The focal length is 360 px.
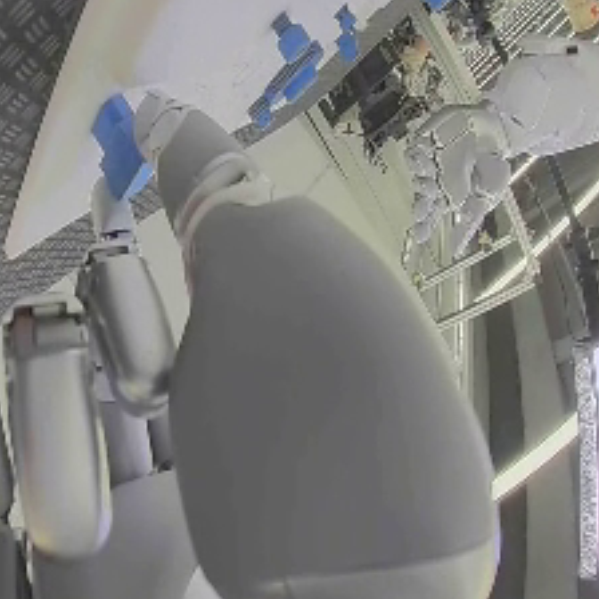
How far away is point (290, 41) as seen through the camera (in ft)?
0.416

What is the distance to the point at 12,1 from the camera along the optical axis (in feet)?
0.161

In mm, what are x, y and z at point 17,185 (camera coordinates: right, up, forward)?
(-109, 34, 109)

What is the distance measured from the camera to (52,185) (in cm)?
12.6

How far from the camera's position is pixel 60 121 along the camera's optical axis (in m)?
0.092

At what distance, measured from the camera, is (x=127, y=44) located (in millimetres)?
88

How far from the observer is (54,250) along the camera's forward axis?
211mm

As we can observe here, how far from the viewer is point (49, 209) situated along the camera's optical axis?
14.3 cm

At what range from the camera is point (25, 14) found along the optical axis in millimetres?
55

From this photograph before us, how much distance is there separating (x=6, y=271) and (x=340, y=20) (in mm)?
270

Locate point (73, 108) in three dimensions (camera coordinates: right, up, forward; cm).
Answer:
(-7.0, 4.9, 9.3)

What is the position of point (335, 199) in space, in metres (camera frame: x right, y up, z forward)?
(0.162, 0.342, 1.556)

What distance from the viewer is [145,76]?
0.111 m
